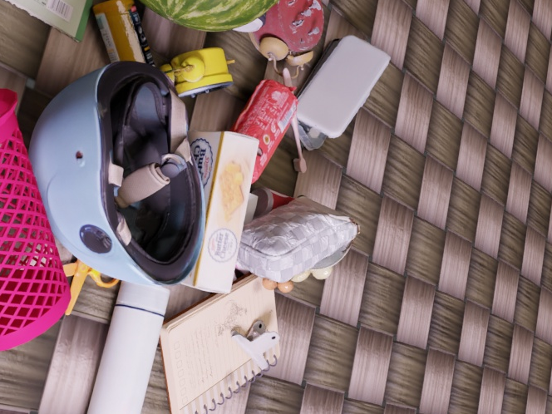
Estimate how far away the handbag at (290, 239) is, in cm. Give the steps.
Endpoints: (241, 237), (355, 237)
Actual span ≈ 16.5 cm
Span in the image = 355 - 241 = 114 px
Focal length ≈ 760 px
Distance from the camera = focal length · actual span / span in the image = 760 · 16.5 / 114 = 110.0 cm
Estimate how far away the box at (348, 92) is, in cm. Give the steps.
Endpoints: (367, 41), (301, 146)
Actual span ≈ 20.4 cm
Span in the image = √((367 - 301)² + (146 - 41)²) = 124 px
Distance from the camera = focal length · actual span / span in the image = 760 · 20.4 / 124 = 125.0 cm
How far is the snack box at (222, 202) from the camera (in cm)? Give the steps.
Endpoints: (225, 131), (215, 293)
Actual span ≈ 21.6 cm
Span in the image = √((225 - 215)² + (293 - 131)²) = 162 px
Distance from the camera = focal length · actual span / span in the image = 760 · 21.6 / 162 = 101.3 cm
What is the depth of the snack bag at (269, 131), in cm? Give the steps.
Endpoints: (297, 101), (251, 182)
Actual span ≈ 13.9 cm
Span in the image = √((297 - 251)² + (182 - 101)²) = 93 px
Distance from the camera = focal length · actual span / span in the image = 760 · 13.9 / 93 = 113.6 cm
